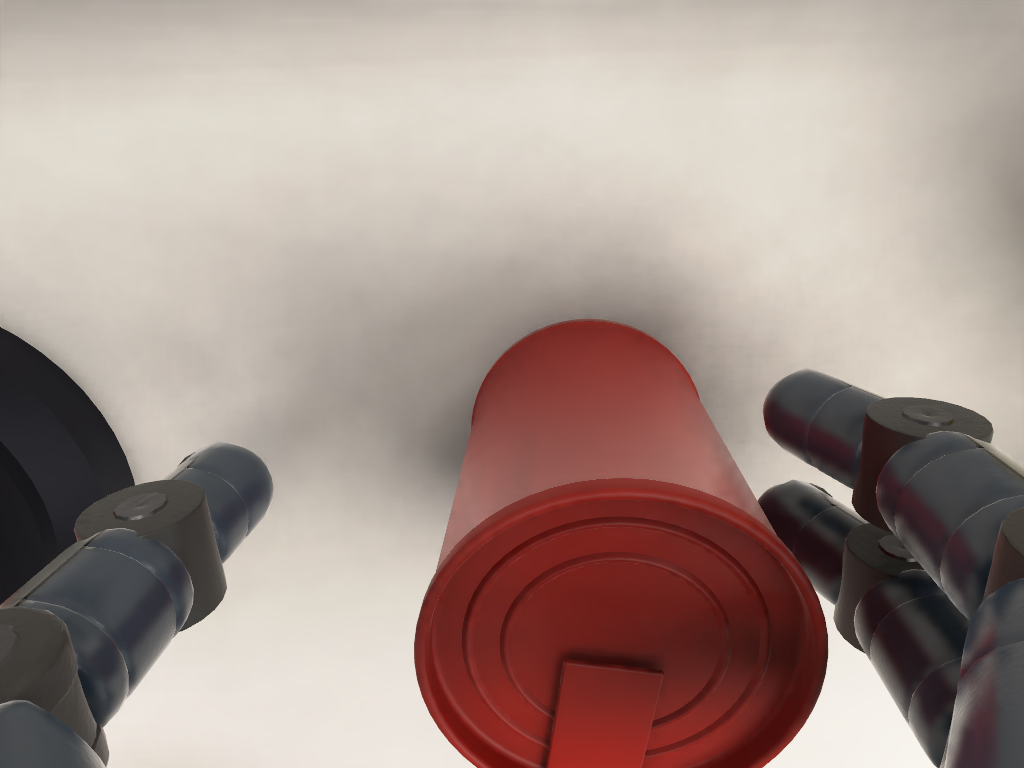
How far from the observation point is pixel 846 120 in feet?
0.442

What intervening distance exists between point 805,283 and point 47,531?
18.3 cm

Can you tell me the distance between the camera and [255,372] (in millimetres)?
161

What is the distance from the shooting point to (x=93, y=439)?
0.162 meters

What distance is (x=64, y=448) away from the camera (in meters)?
0.155

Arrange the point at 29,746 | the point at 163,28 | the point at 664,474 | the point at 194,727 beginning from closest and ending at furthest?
the point at 29,746 < the point at 664,474 < the point at 163,28 < the point at 194,727

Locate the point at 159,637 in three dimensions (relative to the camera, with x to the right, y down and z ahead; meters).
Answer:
(-0.049, 0.035, 0.091)

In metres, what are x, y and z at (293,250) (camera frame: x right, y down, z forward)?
(-0.049, -0.030, 0.150)

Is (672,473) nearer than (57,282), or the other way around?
(672,473)

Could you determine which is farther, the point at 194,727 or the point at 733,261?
the point at 194,727

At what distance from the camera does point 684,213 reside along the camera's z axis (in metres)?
0.143

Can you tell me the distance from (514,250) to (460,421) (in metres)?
0.044

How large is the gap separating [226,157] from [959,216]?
15.7cm

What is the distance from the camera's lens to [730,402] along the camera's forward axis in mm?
158

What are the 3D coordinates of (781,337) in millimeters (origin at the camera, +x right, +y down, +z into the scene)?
(62, -11, 151)

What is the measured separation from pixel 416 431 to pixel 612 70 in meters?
0.092

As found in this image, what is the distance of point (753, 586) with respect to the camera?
0.287 feet

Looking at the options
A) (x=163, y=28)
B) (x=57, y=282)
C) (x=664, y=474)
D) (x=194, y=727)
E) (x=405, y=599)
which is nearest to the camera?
(x=664, y=474)

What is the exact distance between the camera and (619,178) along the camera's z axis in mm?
141

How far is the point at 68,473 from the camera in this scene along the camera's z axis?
0.512 ft

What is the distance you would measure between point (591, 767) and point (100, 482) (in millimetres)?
133

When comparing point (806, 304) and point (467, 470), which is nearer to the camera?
point (467, 470)

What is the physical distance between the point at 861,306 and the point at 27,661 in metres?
0.159
